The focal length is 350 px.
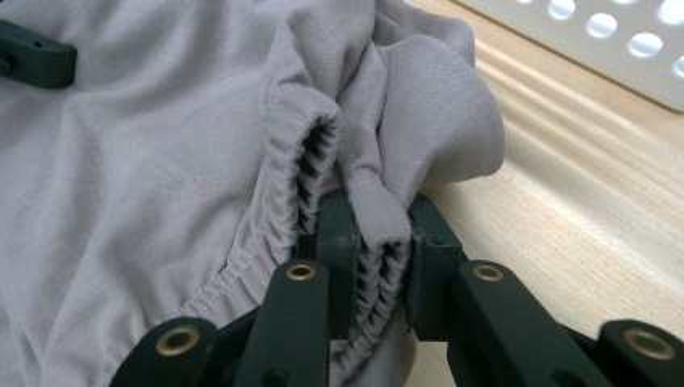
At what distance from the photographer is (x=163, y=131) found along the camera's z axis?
0.133 meters

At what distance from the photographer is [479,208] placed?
0.133m

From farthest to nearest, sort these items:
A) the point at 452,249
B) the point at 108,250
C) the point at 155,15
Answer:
1. the point at 155,15
2. the point at 108,250
3. the point at 452,249

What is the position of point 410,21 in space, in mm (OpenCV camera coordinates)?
(25, -61, 124)

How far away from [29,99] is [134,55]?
0.052 m

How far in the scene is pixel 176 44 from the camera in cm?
13.7

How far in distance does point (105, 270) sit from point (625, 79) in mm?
194

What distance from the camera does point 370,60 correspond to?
4.32 inches

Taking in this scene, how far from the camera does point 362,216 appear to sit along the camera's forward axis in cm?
8.4

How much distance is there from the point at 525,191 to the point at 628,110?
5.2 centimetres

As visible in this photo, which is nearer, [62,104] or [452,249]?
[452,249]

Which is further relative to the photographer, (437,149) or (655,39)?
(655,39)

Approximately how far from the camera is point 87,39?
0.458 feet

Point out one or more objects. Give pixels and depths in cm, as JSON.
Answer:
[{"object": "gathered waistband", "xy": [379, 234], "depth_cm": 8.0}]

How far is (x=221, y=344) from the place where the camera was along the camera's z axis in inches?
2.40

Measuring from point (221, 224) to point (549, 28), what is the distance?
14.4cm

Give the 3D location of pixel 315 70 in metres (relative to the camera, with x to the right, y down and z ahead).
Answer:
(-0.007, -0.037, 0.104)

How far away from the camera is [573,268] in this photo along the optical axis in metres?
0.121
